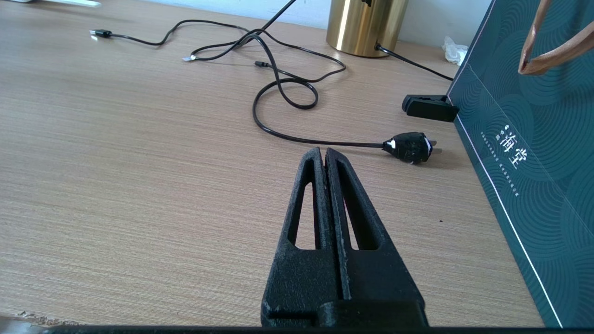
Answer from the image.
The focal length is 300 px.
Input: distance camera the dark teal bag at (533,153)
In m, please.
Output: Close to 0.239 meters.
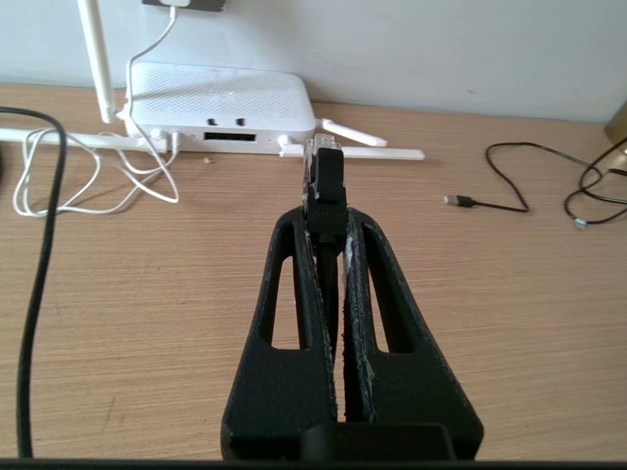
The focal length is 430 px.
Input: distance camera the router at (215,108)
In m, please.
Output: Close to 0.401 meters.
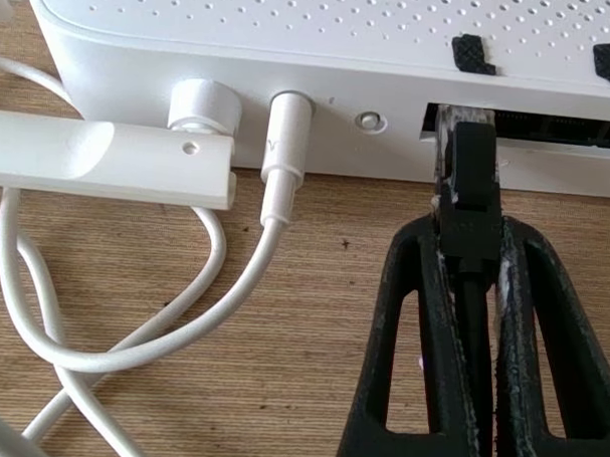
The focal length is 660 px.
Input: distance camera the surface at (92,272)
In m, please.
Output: Close to 0.141 meters.
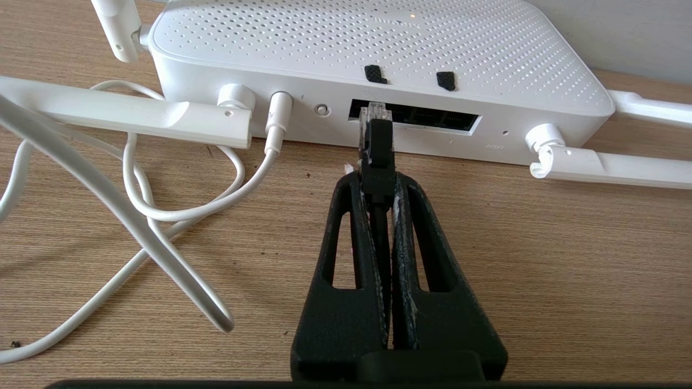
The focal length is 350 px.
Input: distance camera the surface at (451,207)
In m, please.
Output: Close to 0.147 meters.
